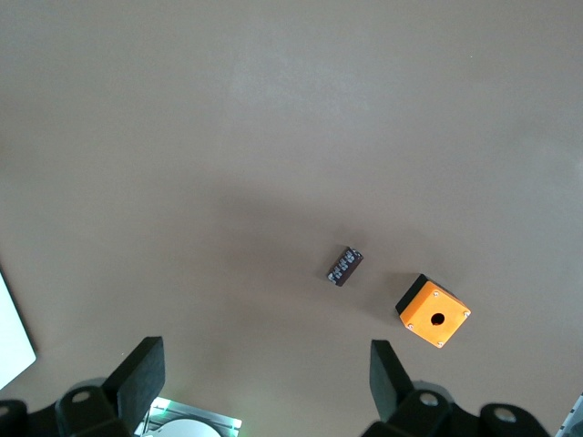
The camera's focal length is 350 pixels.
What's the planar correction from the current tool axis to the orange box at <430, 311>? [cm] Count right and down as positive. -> (22.4, 12.4)
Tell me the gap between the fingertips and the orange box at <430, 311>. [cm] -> 44.3
